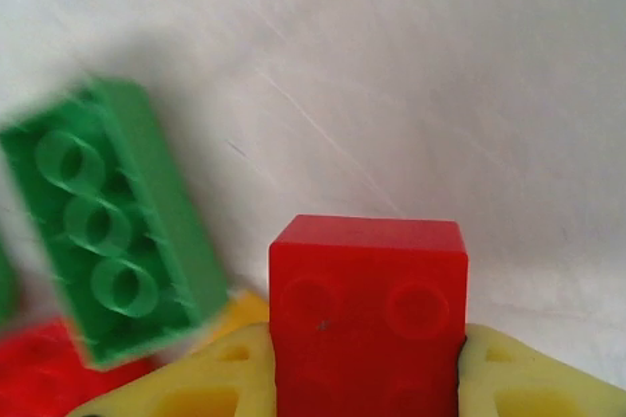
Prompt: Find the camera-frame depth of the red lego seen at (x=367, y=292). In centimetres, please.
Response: 7.9 cm.

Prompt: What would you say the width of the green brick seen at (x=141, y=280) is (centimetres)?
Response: 3.4 cm.

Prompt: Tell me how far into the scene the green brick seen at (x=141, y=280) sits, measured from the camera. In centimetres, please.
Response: 12.6 cm.

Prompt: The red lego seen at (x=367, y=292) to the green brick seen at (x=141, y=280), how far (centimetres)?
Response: 7.2 cm.

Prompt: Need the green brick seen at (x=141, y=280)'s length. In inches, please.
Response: 2.4 in.

